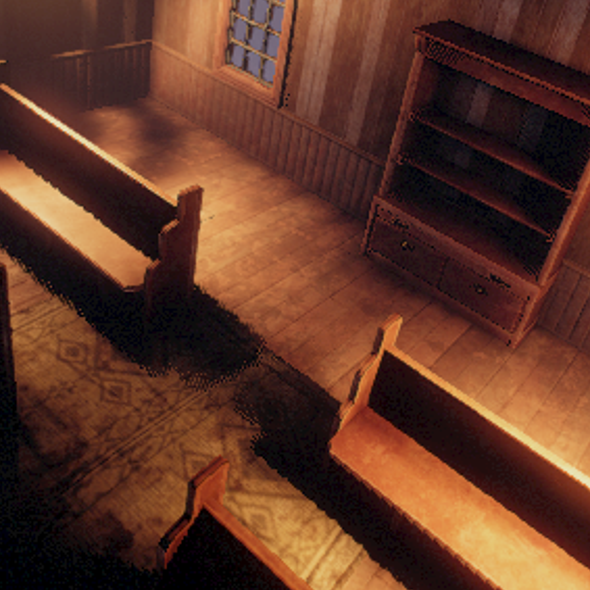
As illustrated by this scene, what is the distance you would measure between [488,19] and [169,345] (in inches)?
166

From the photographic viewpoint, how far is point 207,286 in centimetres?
677

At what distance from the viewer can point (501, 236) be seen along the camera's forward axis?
679 cm

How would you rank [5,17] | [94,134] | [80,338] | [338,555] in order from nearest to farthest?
[338,555], [80,338], [5,17], [94,134]

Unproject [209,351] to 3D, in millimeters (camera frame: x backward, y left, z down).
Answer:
(-6064, 718, 458)

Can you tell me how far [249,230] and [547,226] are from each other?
128 inches

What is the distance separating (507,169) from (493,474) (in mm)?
3211

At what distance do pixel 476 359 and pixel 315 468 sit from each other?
211 centimetres

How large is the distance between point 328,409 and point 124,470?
1.64 metres

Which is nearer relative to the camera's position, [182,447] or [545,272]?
[182,447]

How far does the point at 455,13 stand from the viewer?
20.2 ft

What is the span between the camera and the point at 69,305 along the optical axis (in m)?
6.26

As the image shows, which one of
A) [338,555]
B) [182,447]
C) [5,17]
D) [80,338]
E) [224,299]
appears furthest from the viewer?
[5,17]

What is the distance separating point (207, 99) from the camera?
9.00 m

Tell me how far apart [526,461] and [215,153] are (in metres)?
5.89

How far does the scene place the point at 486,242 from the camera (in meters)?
6.65

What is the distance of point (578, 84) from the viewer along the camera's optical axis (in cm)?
532

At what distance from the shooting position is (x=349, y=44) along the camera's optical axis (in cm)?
714

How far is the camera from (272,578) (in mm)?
3566

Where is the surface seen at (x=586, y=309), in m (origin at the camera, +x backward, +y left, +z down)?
(-6.59, -2.96, 0.15)

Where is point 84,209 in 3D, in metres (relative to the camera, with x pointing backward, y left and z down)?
(-6.56, 1.99, -0.85)

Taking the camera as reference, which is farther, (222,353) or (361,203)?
(361,203)

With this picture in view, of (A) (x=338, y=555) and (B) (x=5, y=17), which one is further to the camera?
(B) (x=5, y=17)
